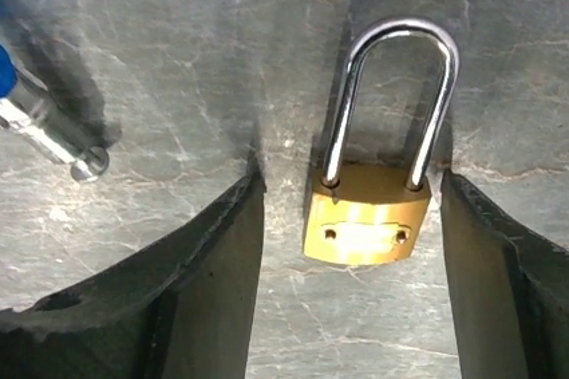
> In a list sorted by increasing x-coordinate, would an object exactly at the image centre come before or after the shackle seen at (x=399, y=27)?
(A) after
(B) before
(B) before
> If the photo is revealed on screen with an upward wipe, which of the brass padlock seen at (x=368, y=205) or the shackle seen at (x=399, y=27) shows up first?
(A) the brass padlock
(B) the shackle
(A) the brass padlock
